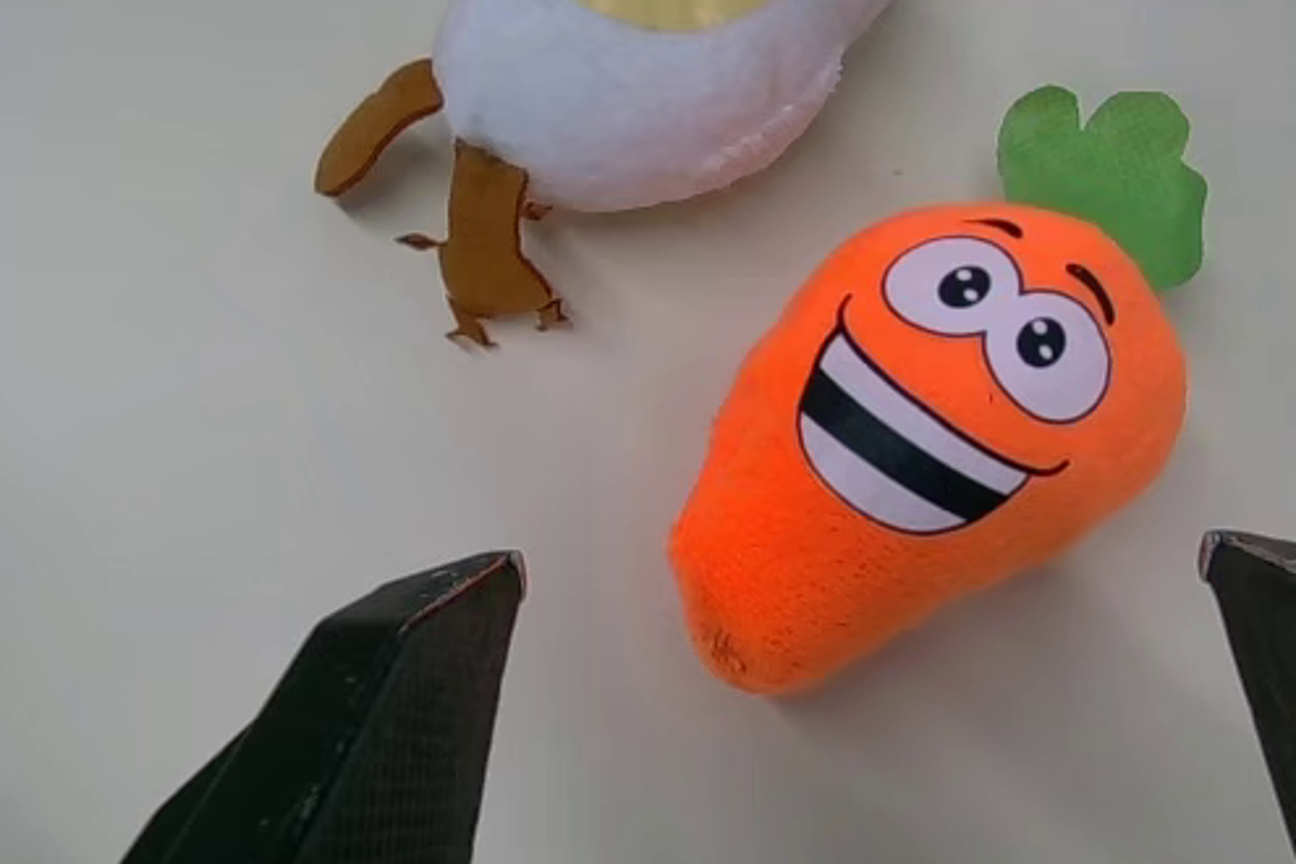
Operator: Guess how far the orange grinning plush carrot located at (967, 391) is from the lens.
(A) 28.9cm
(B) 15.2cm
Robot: B
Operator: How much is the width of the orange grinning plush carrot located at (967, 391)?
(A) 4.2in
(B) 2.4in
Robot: B
